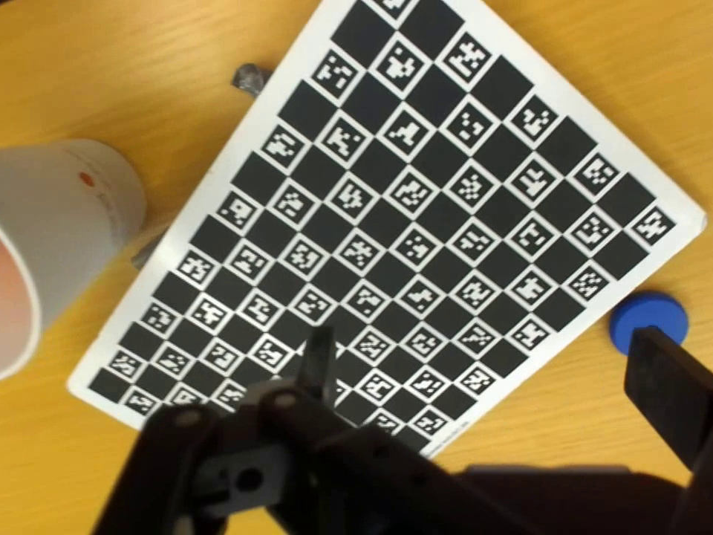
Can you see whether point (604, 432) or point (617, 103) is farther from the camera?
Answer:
point (604, 432)
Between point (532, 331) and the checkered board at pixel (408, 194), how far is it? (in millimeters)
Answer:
101 millimetres
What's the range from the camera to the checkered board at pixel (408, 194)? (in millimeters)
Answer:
256 millimetres
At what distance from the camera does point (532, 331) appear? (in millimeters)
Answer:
283 millimetres
